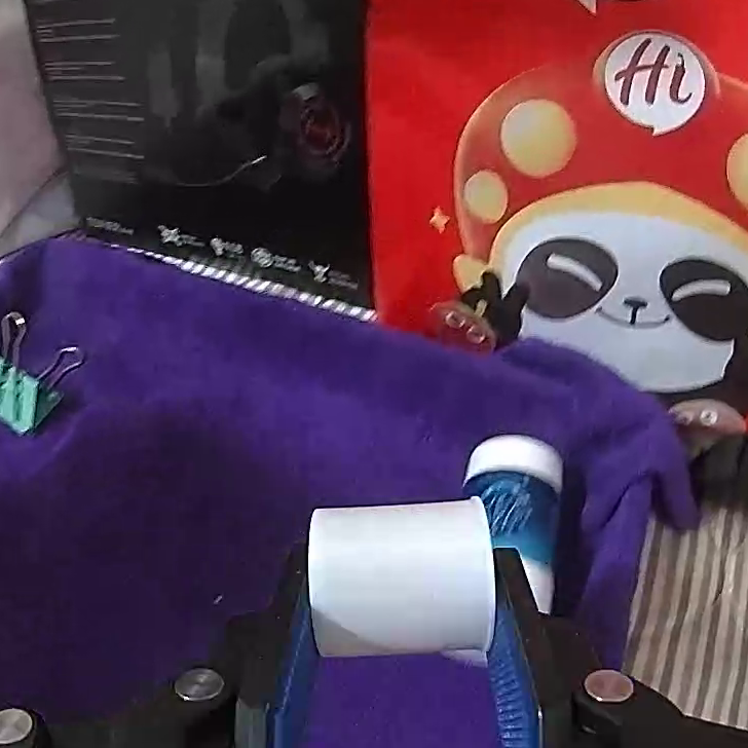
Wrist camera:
Which way must the teal binder clip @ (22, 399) move to be centred horizontally in the photo, right or left?
A: left
B: right
B: right
If the teal binder clip were picked up and set down at the white cylinder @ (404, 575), which way would it have moved across the image: left or right?
A: left
B: right
B: right
With respect to the white cylinder, does the teal binder clip appear down or up in the frame?
A: down
B: up
B: up
Thinking about the teal binder clip, would the white cylinder need to go farther away from the camera or closer to the camera to end up in the same spot?
A: closer
B: farther
B: farther
